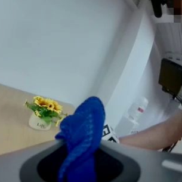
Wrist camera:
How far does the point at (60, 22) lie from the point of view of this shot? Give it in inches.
29.0 in.
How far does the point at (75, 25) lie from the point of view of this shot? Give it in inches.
32.9 in.
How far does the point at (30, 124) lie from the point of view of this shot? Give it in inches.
14.7 in.
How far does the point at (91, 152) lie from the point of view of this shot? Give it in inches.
3.1 in.
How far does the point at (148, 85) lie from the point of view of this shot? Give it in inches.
84.9 in.
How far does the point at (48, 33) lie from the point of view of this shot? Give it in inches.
28.0 in.
